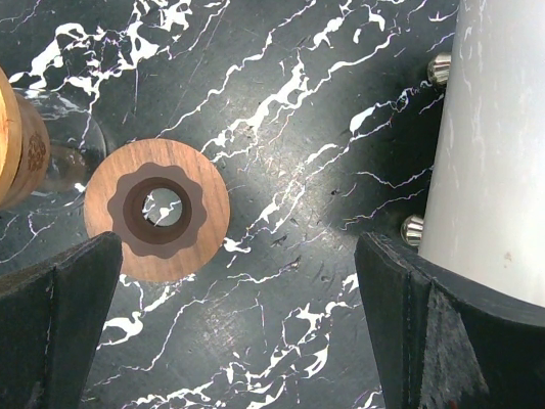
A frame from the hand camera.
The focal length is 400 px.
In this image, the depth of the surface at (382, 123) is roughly 12.5 inches.
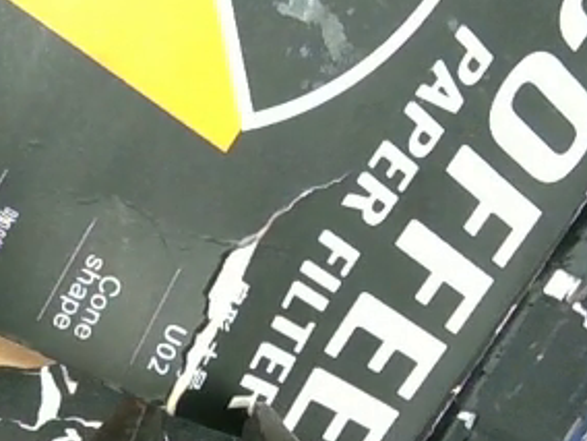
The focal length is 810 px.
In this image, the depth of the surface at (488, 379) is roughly 10.9 inches.
